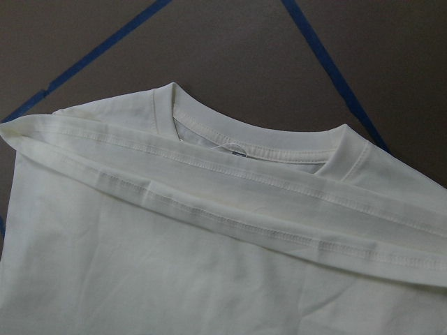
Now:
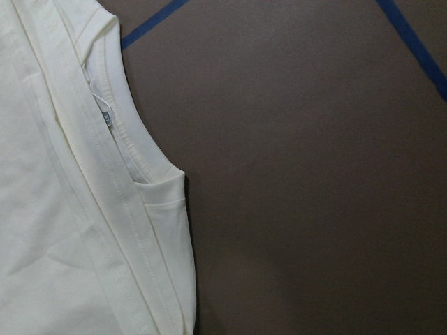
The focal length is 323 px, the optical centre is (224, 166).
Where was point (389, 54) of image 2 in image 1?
[305, 73]
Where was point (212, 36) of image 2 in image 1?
[160, 56]
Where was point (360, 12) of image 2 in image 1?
[282, 37]
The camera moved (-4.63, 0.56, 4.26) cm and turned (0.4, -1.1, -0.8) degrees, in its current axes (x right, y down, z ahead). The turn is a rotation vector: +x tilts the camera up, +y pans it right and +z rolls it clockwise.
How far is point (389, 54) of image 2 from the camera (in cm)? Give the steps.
In image 1: (305, 73)
Lens distortion: small
Without the rotation = (305, 73) rotated by (-0.4, 1.1, 0.8) degrees = (313, 76)
Shift in x = 313 - 389 = -76 px
Pixels from centre = 313 - 224 = 89 px
Depth = (focal length * move right - pixels from centre * move ahead) / shift = (323 * (-4.63) - 89 * 4.26) / (-76) = (-1495.49 - 379.14) / (-76) = -1874.63 / (-76) = 24.7 cm
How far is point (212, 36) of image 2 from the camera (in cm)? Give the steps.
In image 1: (160, 56)
Lens distortion: small
Without the rotation = (160, 56) rotated by (-0.4, 1.1, 0.8) degrees = (168, 58)
Shift in x = 168 - 212 = -44 px
Pixels from centre = 168 - 224 = -56 px
Depth = (focal length * move right - pixels from centre * move ahead) / shift = (323 * (-4.63) - (-56) * 4.26) / (-44) = (-1495.49 - (-238.56)) / (-44) = -1256.93 / (-44) = 28.6 cm
